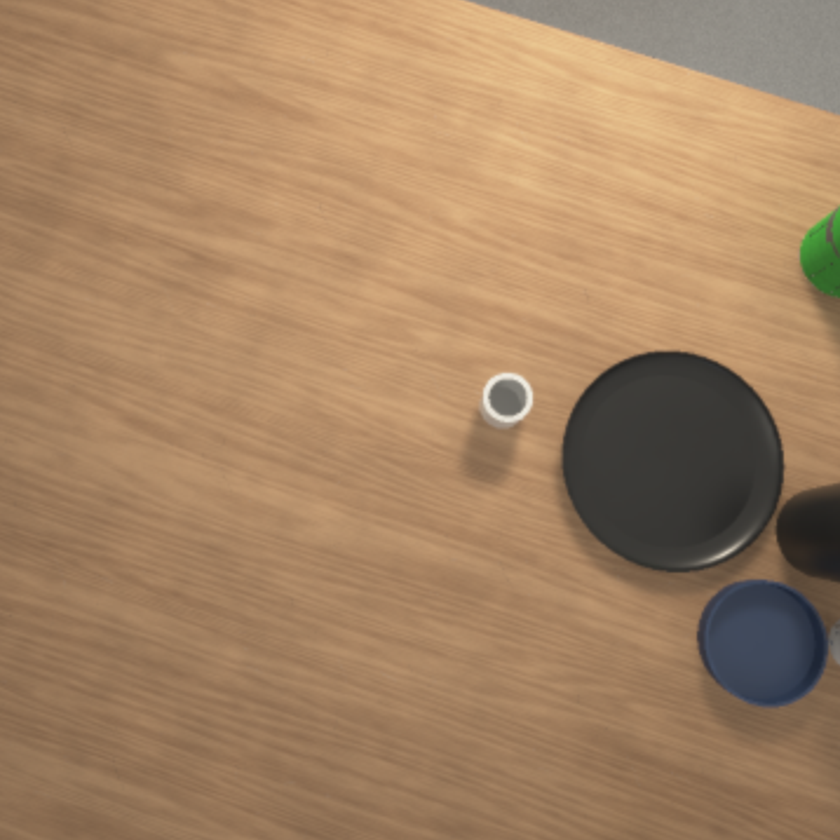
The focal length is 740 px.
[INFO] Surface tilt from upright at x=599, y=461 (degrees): 90 degrees
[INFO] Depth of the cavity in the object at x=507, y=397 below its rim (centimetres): 3.7 cm
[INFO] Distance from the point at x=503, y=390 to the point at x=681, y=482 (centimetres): 16.9 cm
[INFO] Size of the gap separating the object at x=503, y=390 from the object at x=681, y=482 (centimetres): 3.5 cm
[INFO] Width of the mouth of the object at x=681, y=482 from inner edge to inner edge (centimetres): 18.4 cm
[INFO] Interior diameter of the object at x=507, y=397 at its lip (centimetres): 3.1 cm
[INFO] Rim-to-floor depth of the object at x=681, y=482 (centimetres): 1.0 cm
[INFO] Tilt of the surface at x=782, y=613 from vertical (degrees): 90 degrees
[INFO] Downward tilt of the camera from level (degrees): 81 degrees
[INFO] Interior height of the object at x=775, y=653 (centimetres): 1.4 cm
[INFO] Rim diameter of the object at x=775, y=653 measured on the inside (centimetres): 9.3 cm
